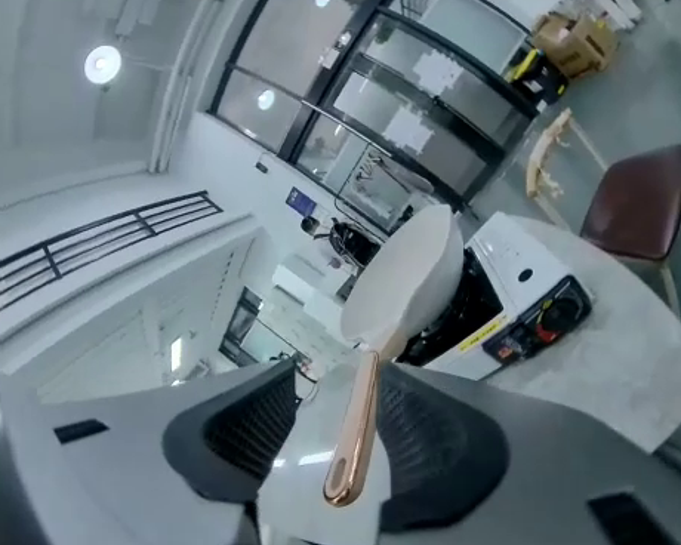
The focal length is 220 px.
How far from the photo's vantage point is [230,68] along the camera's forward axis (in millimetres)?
2410

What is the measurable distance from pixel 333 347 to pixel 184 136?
427.1cm

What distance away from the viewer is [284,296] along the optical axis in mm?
3345

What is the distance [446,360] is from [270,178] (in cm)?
315.5

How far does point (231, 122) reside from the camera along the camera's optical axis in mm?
2815

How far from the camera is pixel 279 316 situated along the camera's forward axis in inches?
140.06

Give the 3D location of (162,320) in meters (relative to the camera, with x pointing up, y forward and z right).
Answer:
(-0.718, 2.632, -2.488)

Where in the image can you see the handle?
(359, 436)

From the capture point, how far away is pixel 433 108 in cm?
218.3

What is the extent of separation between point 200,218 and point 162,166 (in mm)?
1486

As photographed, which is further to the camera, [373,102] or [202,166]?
[202,166]

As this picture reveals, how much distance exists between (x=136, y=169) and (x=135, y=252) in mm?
2177

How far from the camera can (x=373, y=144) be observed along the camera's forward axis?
2.51 meters

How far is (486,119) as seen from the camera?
2064mm

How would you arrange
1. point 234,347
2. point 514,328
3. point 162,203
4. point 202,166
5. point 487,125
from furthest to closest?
point 234,347
point 202,166
point 162,203
point 487,125
point 514,328

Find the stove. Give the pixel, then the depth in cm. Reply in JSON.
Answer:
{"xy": [529, 302], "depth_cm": 20.8}

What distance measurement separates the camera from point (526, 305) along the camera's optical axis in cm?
21.0

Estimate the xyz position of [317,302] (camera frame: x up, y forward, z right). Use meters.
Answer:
(-0.419, 3.064, -0.314)

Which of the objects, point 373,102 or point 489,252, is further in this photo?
point 373,102
